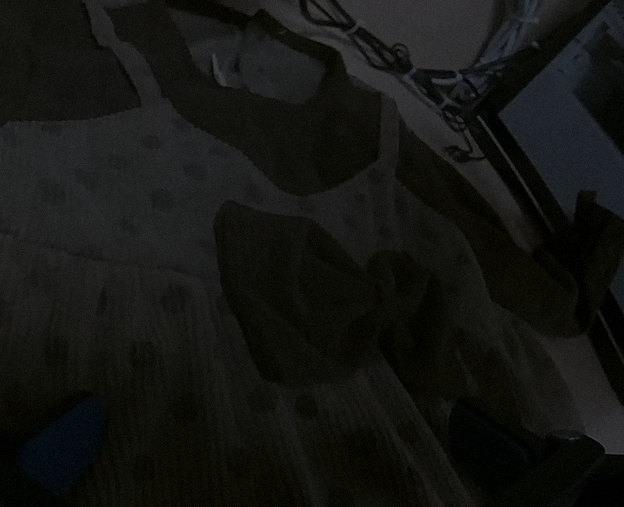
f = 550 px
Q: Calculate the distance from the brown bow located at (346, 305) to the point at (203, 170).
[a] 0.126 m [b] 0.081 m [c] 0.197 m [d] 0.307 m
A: [b]
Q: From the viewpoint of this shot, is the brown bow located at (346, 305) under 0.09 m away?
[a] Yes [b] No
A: [b]
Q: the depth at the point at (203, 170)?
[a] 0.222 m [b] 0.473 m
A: [a]
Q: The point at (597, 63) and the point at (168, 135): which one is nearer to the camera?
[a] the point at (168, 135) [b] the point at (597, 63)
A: [a]
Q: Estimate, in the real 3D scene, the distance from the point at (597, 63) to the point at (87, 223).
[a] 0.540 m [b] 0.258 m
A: [a]
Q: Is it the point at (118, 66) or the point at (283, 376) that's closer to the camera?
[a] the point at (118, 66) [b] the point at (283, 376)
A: [b]
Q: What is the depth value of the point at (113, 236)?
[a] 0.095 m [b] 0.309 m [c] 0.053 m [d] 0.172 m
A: [d]
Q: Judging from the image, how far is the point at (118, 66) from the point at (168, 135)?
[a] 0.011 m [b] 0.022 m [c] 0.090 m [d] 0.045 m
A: [d]
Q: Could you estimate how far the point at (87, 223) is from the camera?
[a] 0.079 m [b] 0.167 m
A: [b]
